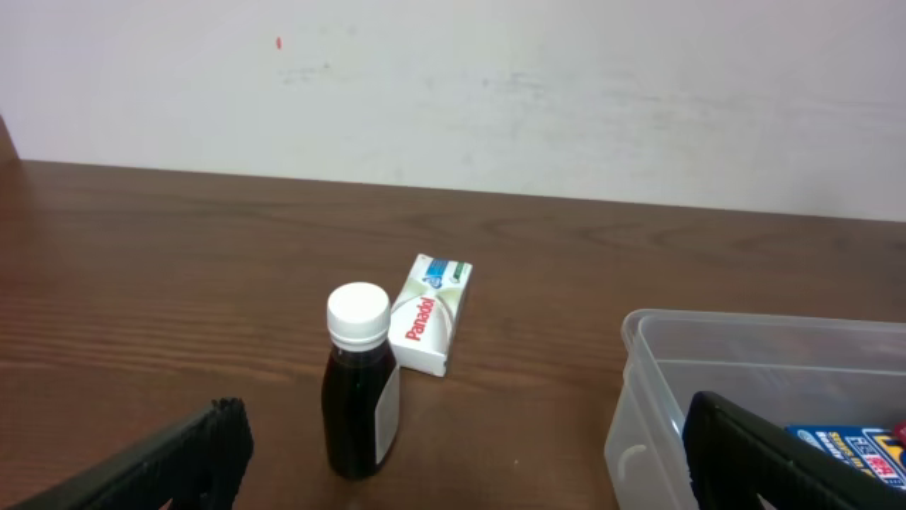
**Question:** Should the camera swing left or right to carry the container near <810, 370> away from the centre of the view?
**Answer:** Left

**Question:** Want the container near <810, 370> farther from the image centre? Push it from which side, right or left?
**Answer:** Left

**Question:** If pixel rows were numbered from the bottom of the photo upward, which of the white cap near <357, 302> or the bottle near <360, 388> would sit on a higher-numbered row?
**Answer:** The white cap

